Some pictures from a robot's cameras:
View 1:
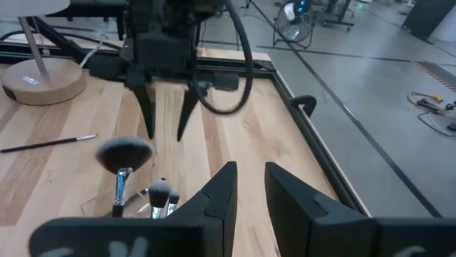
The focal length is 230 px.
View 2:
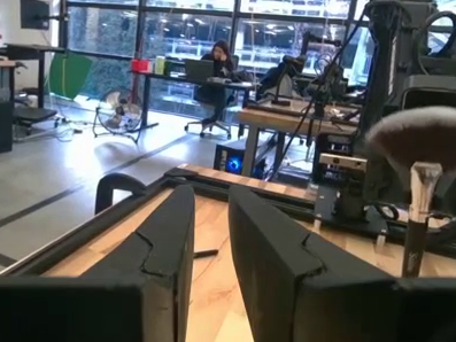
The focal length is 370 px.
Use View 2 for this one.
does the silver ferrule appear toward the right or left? right
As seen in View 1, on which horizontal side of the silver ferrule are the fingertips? right
